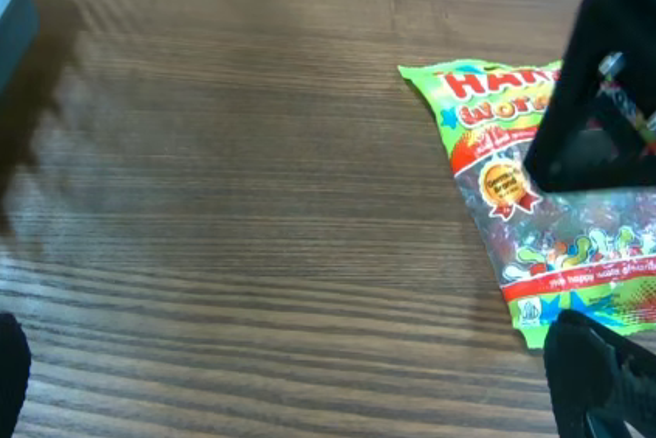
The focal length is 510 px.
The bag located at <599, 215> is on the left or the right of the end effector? Right
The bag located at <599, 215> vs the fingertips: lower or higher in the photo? Higher
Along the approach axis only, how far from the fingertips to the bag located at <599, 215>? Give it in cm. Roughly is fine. 12 centimetres
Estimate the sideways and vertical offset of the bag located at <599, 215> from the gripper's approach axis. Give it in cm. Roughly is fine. 14 centimetres right / 5 centimetres down
